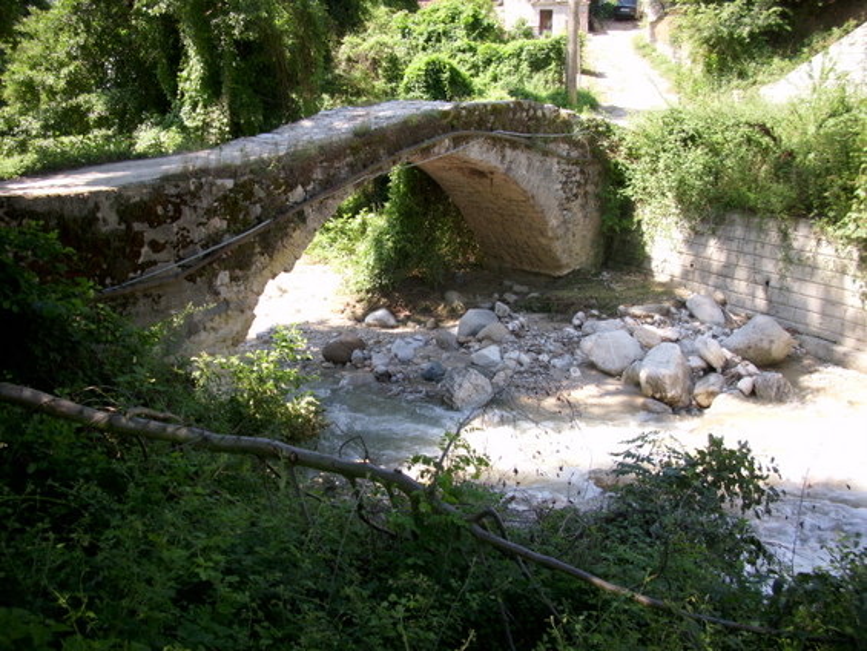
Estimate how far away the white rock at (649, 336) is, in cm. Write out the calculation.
Edge pixels: (633, 336), (661, 336)
Actual span ~ 36.4 cm
Span in pixels = 661 - 633 = 28 px
Focal length ~ 700 px
Depth = focal length * actual span / span in pixels = 700 * 36.4 / 28 = 910.0 cm
